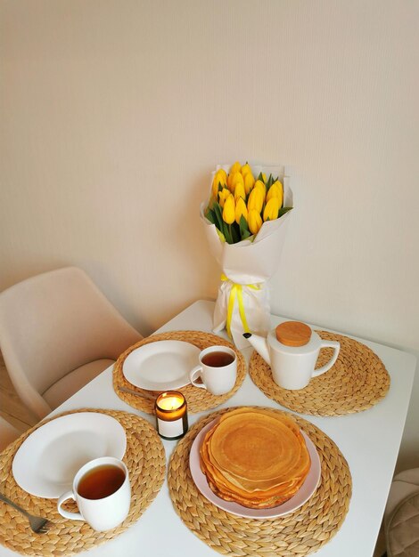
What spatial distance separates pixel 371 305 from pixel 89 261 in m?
0.99

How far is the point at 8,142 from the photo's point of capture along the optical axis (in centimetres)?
152

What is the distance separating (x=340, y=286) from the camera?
1.09m

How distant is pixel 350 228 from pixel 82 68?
0.92m

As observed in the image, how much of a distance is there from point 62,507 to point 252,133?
35.3 inches

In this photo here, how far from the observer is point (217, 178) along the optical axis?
3.29 feet

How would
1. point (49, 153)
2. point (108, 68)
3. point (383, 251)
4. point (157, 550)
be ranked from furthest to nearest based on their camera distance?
point (49, 153)
point (108, 68)
point (383, 251)
point (157, 550)

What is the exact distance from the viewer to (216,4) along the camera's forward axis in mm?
980

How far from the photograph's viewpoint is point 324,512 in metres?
0.63

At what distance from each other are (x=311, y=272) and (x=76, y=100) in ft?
2.96

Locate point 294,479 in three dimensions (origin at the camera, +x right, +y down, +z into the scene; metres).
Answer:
(0.13, 0.31, 0.64)

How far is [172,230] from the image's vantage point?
1.28 m

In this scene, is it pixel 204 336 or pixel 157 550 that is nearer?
pixel 157 550

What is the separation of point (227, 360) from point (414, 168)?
1.92ft

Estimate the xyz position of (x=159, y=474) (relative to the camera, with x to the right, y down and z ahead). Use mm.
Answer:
(-86, 335, 704)

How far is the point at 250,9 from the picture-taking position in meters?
0.95

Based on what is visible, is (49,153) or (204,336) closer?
(204,336)

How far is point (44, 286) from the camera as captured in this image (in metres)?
1.31

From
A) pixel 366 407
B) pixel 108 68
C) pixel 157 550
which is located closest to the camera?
pixel 157 550

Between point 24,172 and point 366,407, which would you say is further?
point 24,172

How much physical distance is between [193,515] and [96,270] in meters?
1.06

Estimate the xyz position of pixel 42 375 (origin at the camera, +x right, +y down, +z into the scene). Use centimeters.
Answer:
(-52, 30, 128)

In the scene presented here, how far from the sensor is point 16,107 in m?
1.44
